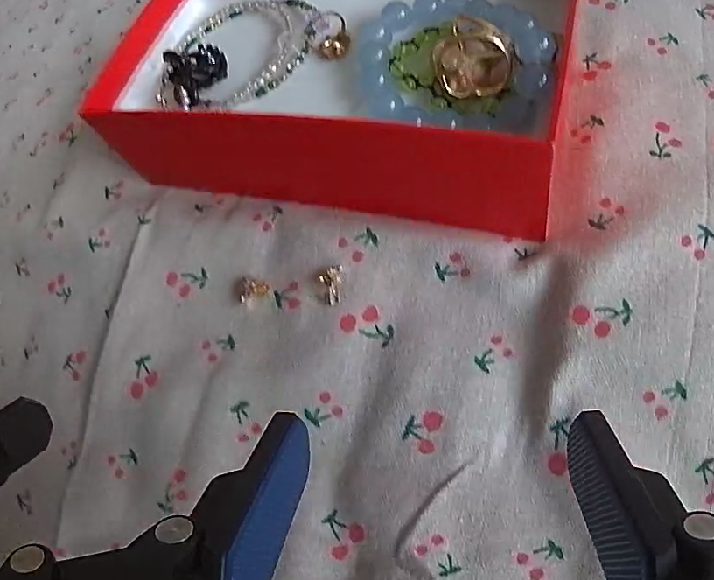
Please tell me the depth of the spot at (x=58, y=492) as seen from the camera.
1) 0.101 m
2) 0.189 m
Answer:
2
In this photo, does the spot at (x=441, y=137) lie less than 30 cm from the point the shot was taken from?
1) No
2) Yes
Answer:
2
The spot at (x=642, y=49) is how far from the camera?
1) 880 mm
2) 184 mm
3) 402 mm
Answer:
2
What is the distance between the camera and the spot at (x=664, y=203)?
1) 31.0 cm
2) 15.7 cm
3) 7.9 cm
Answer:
2
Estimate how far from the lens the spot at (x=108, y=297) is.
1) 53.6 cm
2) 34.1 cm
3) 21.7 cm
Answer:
3
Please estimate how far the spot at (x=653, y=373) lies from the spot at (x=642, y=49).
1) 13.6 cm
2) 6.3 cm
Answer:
1
